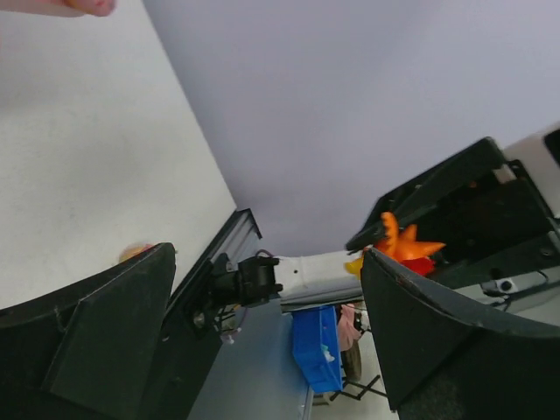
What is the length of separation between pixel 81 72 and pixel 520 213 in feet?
1.892

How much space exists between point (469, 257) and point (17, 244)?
17.06 inches

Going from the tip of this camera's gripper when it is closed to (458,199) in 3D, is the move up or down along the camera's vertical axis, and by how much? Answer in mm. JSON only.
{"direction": "up", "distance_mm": 28}

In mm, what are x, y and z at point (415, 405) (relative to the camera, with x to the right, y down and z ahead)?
(36, 50, 90)

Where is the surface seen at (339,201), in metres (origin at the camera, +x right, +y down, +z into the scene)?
(0.152, -0.031, 0.859)

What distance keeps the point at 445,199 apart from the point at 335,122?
1.813 ft

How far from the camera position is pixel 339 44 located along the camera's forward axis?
711 mm

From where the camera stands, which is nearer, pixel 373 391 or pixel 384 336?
pixel 384 336

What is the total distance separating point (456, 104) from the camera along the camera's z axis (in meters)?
0.714

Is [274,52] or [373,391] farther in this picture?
[373,391]

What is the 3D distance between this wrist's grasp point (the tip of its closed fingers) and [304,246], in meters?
0.793

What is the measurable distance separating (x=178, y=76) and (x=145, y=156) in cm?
30.9

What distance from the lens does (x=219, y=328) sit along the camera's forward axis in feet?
2.156

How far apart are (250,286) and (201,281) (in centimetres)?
10.4

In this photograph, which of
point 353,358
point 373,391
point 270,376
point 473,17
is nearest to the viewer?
point 473,17

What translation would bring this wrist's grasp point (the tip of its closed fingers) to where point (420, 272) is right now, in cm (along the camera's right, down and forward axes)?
(10.5, 2.4, 9.1)

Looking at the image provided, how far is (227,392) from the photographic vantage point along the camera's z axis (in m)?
0.635

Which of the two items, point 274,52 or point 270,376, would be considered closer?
point 274,52

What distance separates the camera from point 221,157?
873 millimetres

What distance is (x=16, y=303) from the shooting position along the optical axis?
348 mm

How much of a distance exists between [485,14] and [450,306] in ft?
2.513

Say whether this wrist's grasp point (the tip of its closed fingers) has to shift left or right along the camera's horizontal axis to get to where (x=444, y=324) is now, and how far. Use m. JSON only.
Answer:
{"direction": "right", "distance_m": 0.041}

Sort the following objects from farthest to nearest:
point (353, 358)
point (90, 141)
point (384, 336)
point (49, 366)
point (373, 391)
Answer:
1. point (373, 391)
2. point (353, 358)
3. point (90, 141)
4. point (384, 336)
5. point (49, 366)

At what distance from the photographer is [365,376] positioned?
7.817ft

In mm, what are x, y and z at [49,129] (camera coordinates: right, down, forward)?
(-292, -107, 434)

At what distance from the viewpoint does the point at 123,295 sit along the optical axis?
0.101 m

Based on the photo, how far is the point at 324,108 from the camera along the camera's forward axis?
771 millimetres
